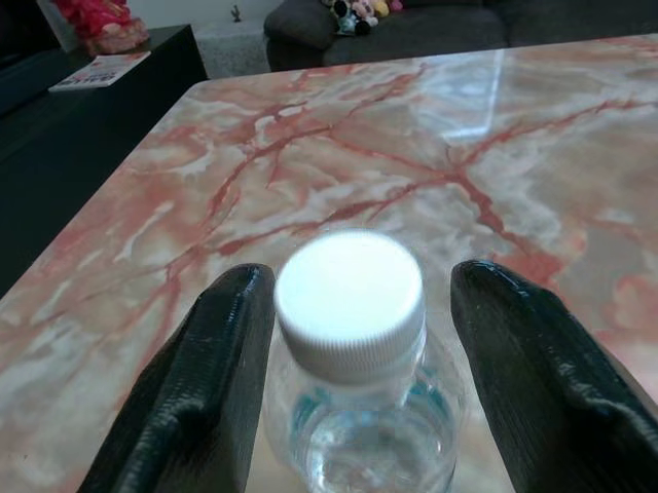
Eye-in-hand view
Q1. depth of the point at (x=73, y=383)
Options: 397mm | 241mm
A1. 241mm

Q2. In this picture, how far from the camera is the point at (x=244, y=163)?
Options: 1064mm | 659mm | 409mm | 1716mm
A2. 409mm

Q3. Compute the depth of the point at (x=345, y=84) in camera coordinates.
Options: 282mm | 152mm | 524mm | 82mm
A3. 524mm

